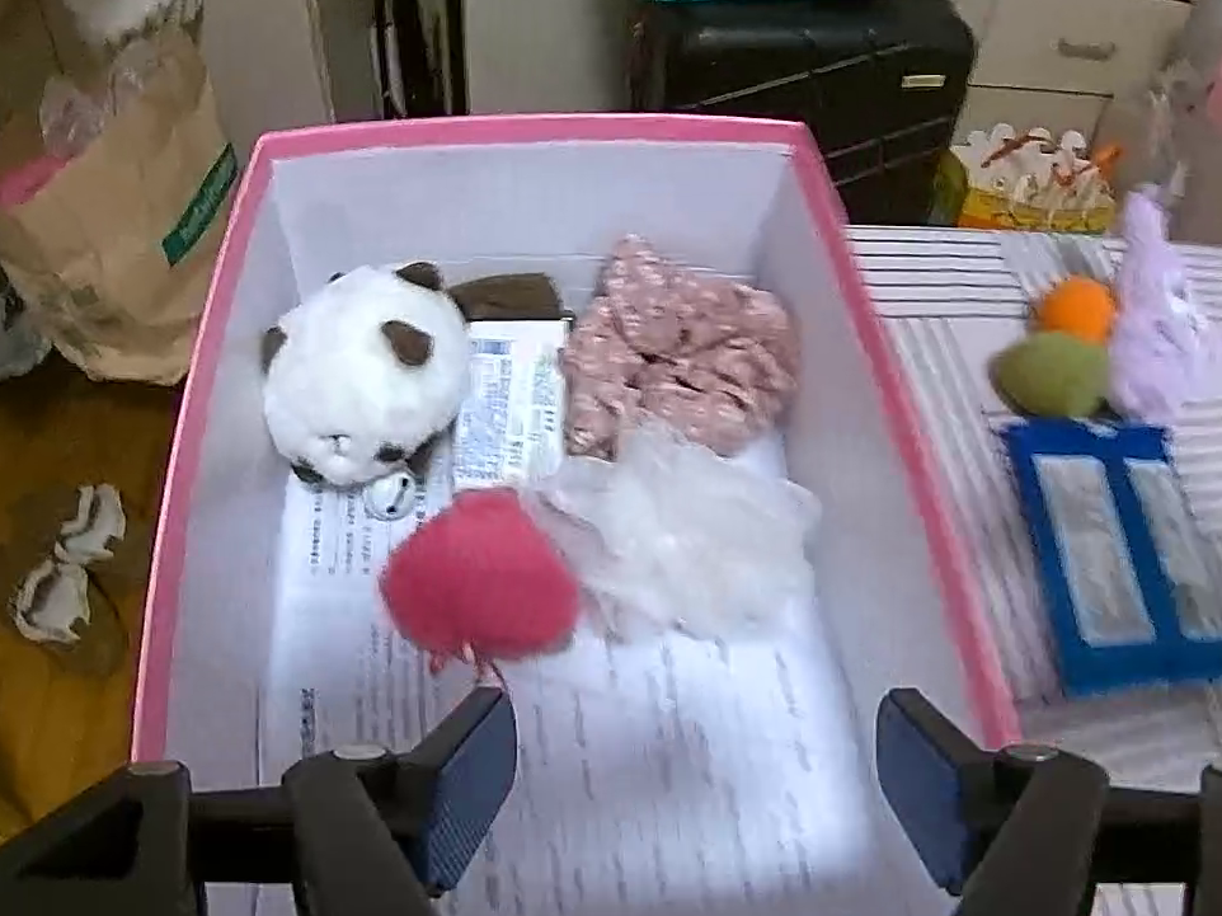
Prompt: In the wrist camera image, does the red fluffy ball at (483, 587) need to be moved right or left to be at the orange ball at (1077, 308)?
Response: right

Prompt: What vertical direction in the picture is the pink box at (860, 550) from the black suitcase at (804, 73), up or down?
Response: down

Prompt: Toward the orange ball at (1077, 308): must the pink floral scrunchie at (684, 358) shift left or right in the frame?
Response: right

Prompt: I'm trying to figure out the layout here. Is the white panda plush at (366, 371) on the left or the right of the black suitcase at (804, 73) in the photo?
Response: left

